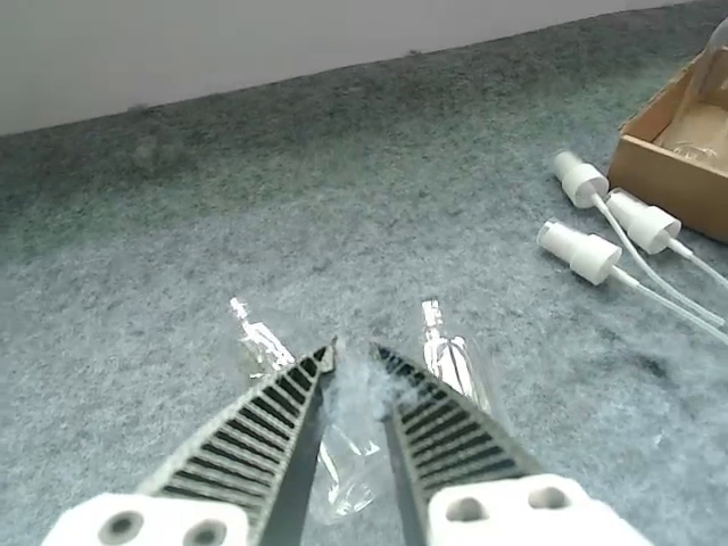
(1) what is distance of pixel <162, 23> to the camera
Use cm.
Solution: 39.8 cm
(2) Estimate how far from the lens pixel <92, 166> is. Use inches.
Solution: 15.1 in
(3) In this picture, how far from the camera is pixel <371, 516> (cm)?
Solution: 21.0 cm
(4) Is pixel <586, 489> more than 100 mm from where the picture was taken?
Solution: yes
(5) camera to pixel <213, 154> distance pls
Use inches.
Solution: 15.2 in
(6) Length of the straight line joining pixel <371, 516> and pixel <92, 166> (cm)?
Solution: 32.2 cm
